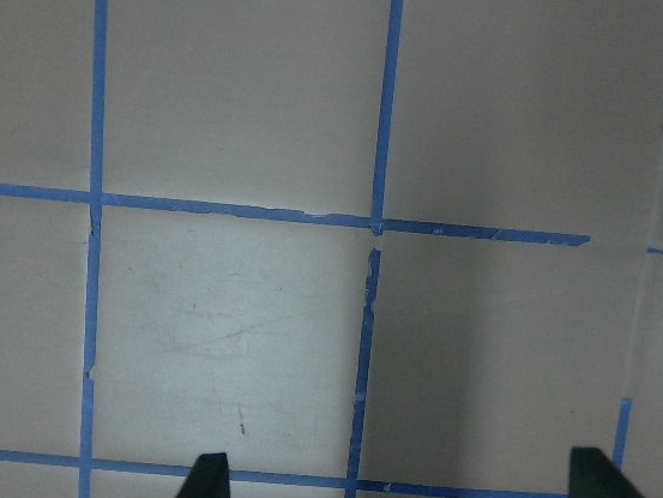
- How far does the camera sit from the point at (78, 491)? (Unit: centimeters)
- 50.9 cm
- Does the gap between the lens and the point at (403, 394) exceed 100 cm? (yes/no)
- no
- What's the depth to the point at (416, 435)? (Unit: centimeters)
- 49.8 cm
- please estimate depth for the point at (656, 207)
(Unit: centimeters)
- 47.1 cm
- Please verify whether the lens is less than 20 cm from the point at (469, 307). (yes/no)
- no
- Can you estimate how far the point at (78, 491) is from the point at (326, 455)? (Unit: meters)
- 0.229 m
